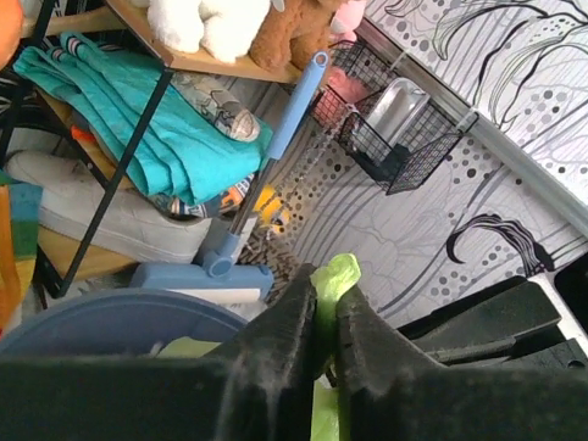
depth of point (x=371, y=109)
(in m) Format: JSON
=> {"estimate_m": 0.713}
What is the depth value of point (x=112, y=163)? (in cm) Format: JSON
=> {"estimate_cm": 56.8}
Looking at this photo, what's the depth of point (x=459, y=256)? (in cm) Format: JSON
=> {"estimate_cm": 81.8}
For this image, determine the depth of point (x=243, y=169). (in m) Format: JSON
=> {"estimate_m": 0.638}
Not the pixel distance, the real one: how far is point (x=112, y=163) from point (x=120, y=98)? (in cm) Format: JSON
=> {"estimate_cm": 7.7}
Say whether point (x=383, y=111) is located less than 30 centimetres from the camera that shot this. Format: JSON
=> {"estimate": false}
